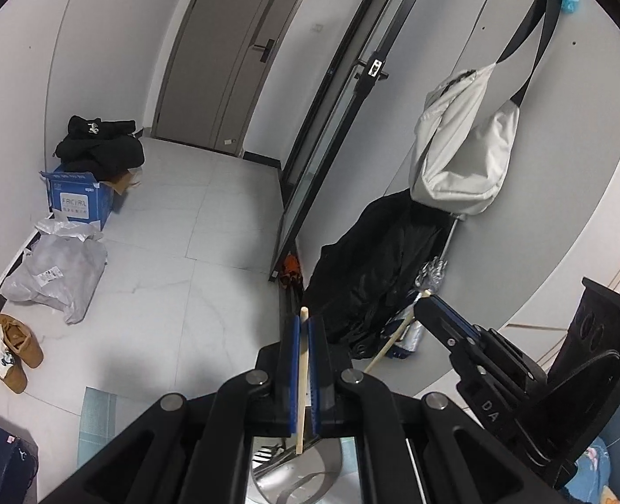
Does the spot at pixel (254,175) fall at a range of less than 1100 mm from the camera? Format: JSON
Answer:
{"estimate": false}
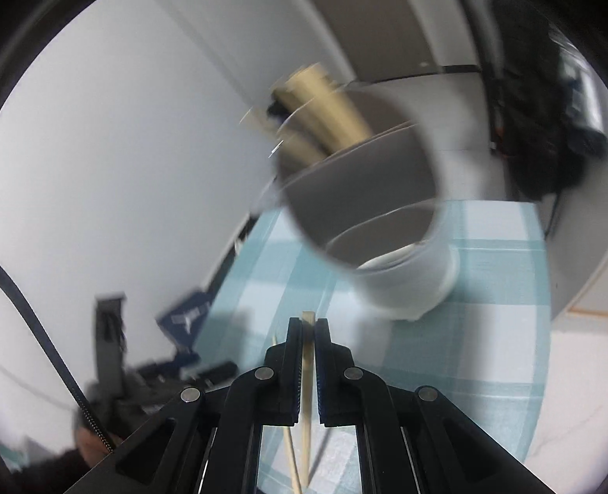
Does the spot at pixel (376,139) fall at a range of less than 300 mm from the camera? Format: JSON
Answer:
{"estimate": true}
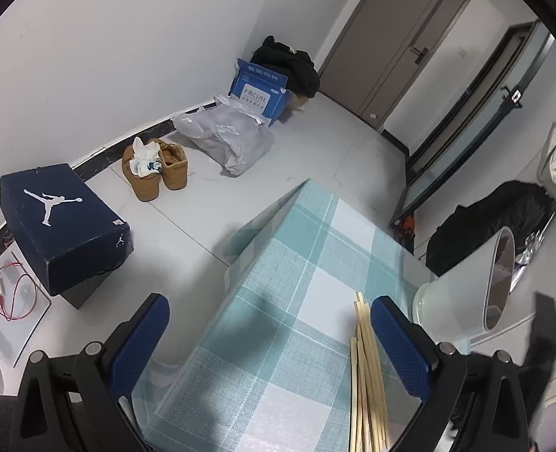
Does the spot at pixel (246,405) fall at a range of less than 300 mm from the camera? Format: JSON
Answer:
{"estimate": true}
